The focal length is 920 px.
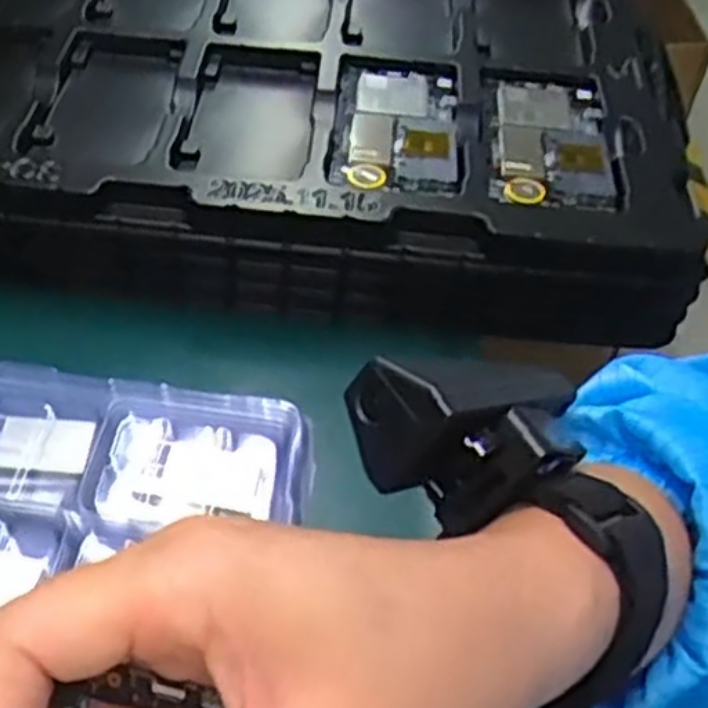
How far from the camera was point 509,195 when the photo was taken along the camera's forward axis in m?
0.493

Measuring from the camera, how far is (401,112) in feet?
1.765

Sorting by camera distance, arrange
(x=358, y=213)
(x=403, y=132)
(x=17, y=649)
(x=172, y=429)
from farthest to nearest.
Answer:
(x=403, y=132), (x=358, y=213), (x=172, y=429), (x=17, y=649)

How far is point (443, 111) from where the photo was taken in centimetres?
54.0

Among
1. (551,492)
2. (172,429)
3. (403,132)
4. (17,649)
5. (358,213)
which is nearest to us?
(17,649)

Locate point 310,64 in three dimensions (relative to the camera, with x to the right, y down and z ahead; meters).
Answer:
(-0.027, -0.180, 0.564)

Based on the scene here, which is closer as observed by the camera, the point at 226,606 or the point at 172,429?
the point at 226,606

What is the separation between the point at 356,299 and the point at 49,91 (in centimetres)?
22.2

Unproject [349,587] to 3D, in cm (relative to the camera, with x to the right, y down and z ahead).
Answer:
(-0.1, 4.6, 18.5)

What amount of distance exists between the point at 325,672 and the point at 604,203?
371 millimetres

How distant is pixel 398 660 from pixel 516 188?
14.04 inches

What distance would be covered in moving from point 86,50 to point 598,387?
1.290ft

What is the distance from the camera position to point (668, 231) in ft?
1.555

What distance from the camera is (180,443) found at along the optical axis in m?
0.317

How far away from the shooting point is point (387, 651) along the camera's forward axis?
179 millimetres

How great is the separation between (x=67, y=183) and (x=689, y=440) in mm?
330

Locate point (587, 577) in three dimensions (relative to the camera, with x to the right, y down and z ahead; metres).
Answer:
(0.053, 0.051, 0.217)

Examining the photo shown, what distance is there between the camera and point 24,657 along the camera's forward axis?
0.565ft

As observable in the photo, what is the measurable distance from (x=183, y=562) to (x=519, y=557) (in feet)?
0.266

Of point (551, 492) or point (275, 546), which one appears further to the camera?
point (551, 492)

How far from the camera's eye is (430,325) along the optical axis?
510mm

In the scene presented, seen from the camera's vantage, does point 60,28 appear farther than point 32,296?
Yes

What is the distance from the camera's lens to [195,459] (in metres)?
0.315
